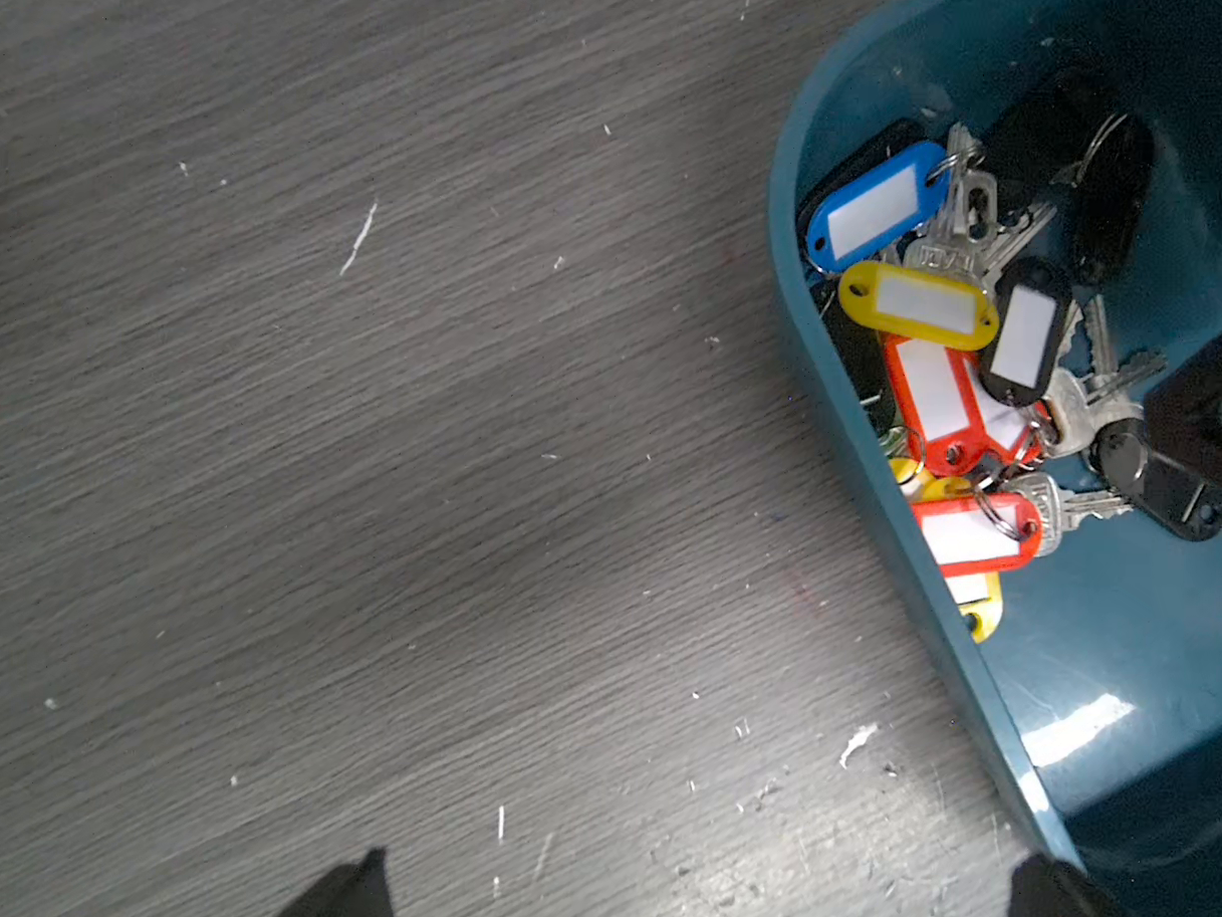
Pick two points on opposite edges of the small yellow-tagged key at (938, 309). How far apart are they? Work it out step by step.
Real span ≈ 4.9 cm
Edges: (840, 286), (998, 324)
Span in pixels = √((998 − 840)² + (324 − 286)²) = 163 px
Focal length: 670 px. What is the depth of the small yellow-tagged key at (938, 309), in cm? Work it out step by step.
Distance from the camera = focal length × real span ÷ span in pixels = 670 × 4.9 ÷ 163 = 20.1 cm
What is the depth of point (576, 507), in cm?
20.9
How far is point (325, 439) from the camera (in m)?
0.206
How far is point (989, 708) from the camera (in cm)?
14.9
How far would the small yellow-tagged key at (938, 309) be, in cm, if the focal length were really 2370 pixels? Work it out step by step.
Distance from the camera = focal length × real span ÷ span in pixels = 2370 × 4.9 ÷ 163 = 71.2 cm
